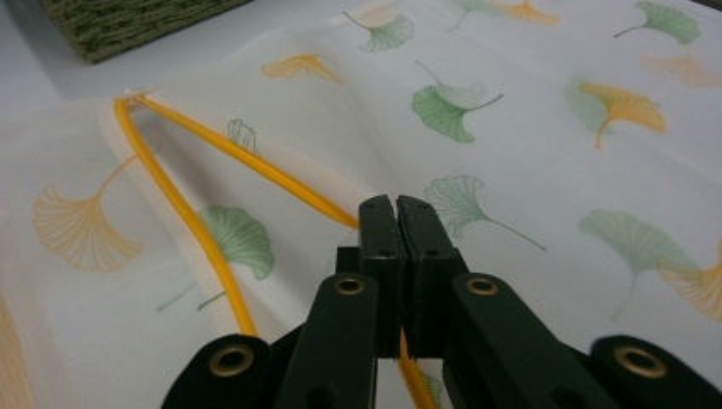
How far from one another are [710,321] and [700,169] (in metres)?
0.089

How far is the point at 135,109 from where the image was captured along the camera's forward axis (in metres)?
0.229

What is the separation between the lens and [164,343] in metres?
0.147

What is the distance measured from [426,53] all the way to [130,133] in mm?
196

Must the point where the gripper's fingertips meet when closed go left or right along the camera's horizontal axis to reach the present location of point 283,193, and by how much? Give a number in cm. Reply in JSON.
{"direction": "left", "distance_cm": 4.8}

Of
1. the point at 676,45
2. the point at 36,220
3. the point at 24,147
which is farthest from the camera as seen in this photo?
the point at 676,45

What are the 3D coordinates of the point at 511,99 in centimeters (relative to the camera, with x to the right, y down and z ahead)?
(9.5, -6.5, 22.9)

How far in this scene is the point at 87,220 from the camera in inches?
7.13

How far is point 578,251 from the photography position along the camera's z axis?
0.169 m

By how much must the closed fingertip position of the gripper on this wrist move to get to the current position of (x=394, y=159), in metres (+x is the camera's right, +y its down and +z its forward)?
(0.010, -0.031, 0.090)

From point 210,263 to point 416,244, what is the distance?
0.117 metres

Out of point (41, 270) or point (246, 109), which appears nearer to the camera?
point (41, 270)

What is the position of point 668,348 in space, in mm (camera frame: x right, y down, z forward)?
(121, 57, 144)

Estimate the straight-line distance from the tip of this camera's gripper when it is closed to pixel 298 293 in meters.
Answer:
0.066

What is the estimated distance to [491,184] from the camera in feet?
0.629

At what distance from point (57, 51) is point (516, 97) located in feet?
1.070

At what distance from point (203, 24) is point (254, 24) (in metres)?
0.041

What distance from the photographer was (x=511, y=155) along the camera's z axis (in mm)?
203

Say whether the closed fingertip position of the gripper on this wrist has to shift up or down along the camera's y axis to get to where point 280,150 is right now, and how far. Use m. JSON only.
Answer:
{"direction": "up", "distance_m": 0.036}

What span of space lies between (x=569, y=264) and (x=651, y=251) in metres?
0.040

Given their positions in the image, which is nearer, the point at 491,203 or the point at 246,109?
the point at 491,203

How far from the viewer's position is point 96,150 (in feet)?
0.686

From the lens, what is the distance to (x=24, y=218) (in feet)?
0.601

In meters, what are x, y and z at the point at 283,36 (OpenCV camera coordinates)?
(-0.057, -0.124, 0.275)

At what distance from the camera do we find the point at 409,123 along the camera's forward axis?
21.8 centimetres

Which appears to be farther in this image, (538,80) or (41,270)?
(538,80)

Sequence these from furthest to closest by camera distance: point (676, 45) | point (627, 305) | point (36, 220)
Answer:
point (676, 45), point (36, 220), point (627, 305)
